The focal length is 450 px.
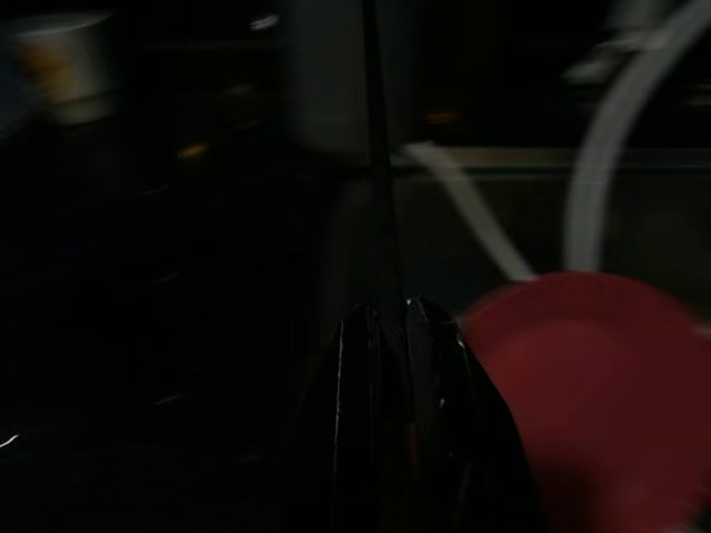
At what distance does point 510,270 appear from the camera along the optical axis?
399mm

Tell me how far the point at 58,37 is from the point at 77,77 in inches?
1.21

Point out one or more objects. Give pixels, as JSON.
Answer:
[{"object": "plate", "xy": [600, 401]}]

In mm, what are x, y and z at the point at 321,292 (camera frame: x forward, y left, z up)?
(262, 21, -18)

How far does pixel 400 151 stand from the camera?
38.7cm

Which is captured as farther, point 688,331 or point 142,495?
point 688,331

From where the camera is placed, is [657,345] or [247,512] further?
[657,345]

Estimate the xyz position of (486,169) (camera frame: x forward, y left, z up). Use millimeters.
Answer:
(402, -113, 81)

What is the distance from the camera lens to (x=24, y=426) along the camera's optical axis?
0.18m

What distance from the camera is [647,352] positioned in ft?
1.00

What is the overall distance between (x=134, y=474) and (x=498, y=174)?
13.69 inches

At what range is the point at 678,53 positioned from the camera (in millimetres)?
282

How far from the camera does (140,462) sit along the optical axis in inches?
6.91

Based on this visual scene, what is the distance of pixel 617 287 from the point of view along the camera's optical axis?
11.49 inches

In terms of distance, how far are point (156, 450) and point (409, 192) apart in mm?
282

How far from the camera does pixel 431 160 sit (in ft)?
1.31

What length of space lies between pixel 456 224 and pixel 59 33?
363mm

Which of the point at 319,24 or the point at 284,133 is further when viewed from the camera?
the point at 284,133
